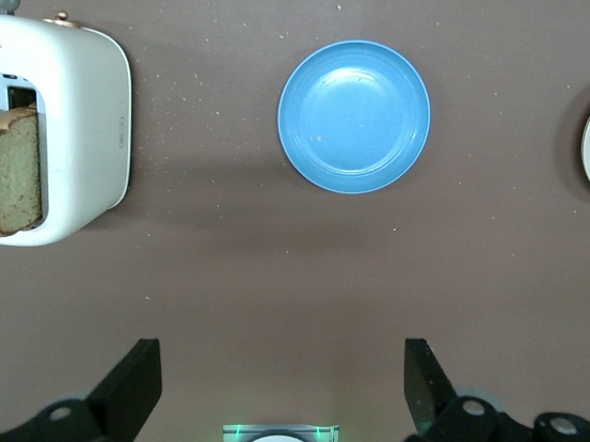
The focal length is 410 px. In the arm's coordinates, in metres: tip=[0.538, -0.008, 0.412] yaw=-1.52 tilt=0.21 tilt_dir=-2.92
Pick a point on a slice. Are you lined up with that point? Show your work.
Slice: pixel (1, 147)
Spot straight below the gripper: (290, 149)
Offset right in the image ≈ -0.238 m
Offset up in the image ≈ 0.047 m
Image right, in the arm's axes = (cos(yaw), sin(yaw)) = (cos(-1.52), sin(-1.52)) = (0.051, -0.999)
Image up, in the arm's axes = (-sin(yaw), cos(yaw)) = (0.999, 0.051)
Move = offset right * image right + offset up * image up = -0.238 * (0.051, -0.999) + 0.047 * (0.999, 0.051) = (0.035, 0.240) m
Target = tip + move = (0.538, -0.008) + (0.035, 0.240) = (0.573, 0.232) m
Length of the move = sqrt(0.035^2 + 0.240^2) = 0.243 m
Lined up (within 0.02 m)? 0.243 >= 0.02, so no
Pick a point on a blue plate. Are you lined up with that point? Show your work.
Blue plate: pixel (354, 103)
Spot straight below the gripper: (290, 149)
Offset right in the image ≈ 0.087 m
Offset up in the image ≈ 0.056 m
Image right, in the arm's axes = (cos(yaw), sin(yaw)) = (cos(-1.52), sin(-1.52)) = (0.051, -0.999)
Image up, in the arm's axes = (-sin(yaw), cos(yaw)) = (0.999, 0.051)
Move = offset right * image right + offset up * image up = 0.087 * (0.051, -0.999) + 0.056 * (0.999, 0.051) = (0.060, -0.084) m
Target = tip + move = (0.538, -0.008) + (0.060, -0.084) = (0.598, -0.092) m
Length of the move = sqrt(0.060^2 + (-0.084)^2) = 0.103 m
Lined up (within 0.02 m)? 0.103 >= 0.02, so no
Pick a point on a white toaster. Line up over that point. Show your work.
White toaster: pixel (63, 65)
Spot straight below the gripper: (290, 149)
Offset right in the image ≈ -0.206 m
Offset up in the image ≈ 0.112 m
Image right, in the arm's axes = (cos(yaw), sin(yaw)) = (cos(-1.52), sin(-1.52)) = (0.051, -0.999)
Image up, in the arm's axes = (-sin(yaw), cos(yaw)) = (0.999, 0.051)
Move = offset right * image right + offset up * image up = -0.206 * (0.051, -0.999) + 0.112 * (0.999, 0.051) = (0.101, 0.212) m
Target = tip + move = (0.538, -0.008) + (0.101, 0.212) = (0.639, 0.204) m
Length of the move = sqrt(0.101^2 + 0.212^2) = 0.235 m
Lined up before the move (within 0.02 m)? 0.235 >= 0.02, so no
